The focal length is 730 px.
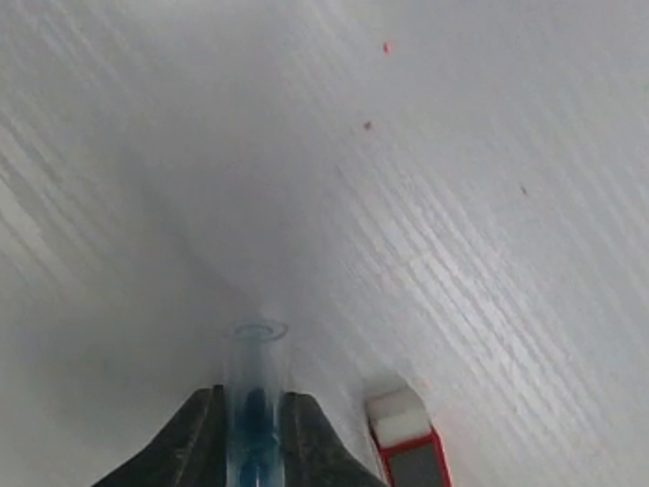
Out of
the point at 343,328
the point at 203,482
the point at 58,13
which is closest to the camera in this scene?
the point at 203,482

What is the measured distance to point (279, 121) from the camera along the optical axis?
0.454 feet

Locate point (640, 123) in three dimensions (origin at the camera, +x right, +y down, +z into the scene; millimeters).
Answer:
(62, -23, 150)

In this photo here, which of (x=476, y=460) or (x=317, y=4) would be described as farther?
(x=476, y=460)

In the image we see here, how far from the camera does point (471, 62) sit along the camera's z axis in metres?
0.142

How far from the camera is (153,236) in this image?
0.139m

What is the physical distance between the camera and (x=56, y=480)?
5.84 inches

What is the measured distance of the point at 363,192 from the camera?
144 millimetres

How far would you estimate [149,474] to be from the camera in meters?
0.094

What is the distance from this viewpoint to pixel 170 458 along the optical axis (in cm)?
10.1

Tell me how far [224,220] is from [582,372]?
0.086 m

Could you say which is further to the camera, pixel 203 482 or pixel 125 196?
pixel 125 196

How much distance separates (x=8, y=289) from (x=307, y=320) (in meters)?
0.059

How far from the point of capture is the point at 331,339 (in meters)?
0.150

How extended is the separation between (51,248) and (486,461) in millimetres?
105

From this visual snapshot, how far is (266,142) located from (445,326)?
0.053 metres

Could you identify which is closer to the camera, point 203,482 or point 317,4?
point 203,482

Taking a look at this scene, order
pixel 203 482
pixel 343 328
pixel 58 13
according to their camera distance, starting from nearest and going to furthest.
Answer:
pixel 203 482, pixel 58 13, pixel 343 328

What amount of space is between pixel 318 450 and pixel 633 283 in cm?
8.8

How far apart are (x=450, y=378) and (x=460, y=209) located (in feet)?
0.121

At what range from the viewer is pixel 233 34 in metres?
0.133

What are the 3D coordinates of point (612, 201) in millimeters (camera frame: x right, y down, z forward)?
(58, -8, 153)

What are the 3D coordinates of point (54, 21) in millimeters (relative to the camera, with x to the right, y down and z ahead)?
(-47, -38, 128)
